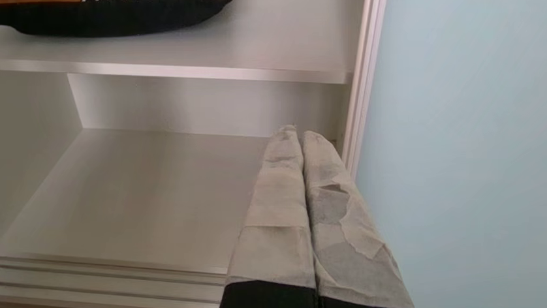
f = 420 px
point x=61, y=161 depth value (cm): 107
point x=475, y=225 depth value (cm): 63
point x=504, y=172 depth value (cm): 57
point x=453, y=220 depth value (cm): 63
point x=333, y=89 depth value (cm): 105
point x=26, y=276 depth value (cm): 82
